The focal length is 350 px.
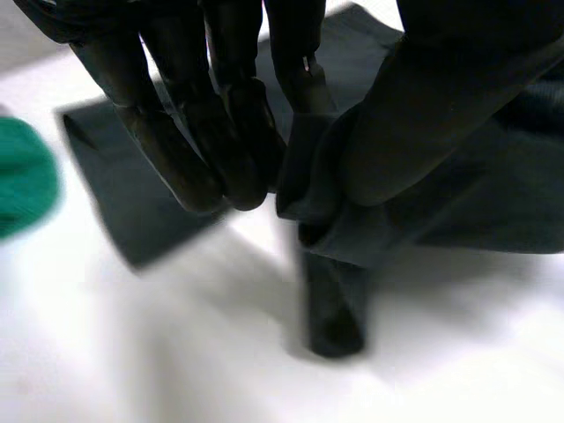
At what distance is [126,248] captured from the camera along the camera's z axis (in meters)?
0.317

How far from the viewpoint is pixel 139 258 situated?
311mm

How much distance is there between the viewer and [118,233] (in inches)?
12.83
